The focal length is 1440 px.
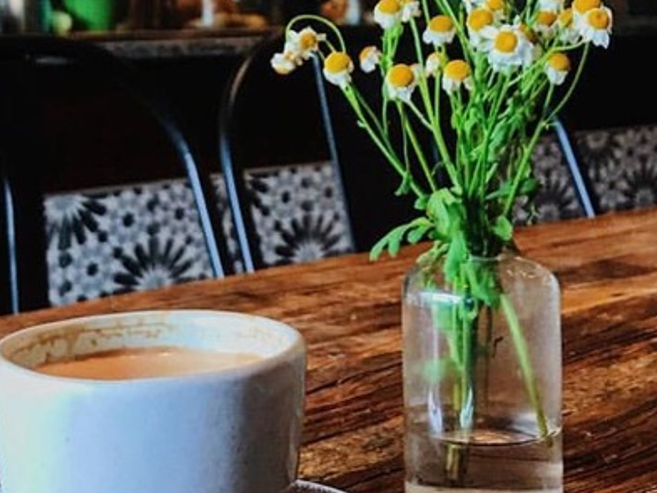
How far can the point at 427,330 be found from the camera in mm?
635

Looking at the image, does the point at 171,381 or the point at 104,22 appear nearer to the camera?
the point at 171,381

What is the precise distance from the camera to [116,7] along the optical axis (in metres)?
2.61

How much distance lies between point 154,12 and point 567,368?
1951 mm

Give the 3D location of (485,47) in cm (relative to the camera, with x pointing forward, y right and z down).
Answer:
(58, 6, -8)

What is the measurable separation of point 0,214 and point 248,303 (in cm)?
29

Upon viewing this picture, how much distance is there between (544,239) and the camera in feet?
4.58

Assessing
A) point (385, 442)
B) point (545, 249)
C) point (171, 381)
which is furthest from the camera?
point (545, 249)

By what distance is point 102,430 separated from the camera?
471 mm

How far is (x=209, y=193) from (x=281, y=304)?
0.93ft

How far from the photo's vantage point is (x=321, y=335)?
986 millimetres

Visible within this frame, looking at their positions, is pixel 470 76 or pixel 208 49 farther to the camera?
pixel 208 49

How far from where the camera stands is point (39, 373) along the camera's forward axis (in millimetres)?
493

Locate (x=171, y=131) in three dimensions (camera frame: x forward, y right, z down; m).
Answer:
(1.38, -0.15, -0.11)

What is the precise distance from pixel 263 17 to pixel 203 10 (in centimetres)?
13

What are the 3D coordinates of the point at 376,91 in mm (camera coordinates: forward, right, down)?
(1541, 52, -167)

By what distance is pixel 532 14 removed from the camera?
23.8 inches

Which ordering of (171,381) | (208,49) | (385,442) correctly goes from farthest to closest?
(208,49)
(385,442)
(171,381)

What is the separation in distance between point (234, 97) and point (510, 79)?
2.87ft

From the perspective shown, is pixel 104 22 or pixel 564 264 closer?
pixel 564 264

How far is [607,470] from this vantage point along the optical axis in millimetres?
691

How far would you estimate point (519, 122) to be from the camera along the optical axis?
0.61m

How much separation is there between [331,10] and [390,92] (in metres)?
2.46
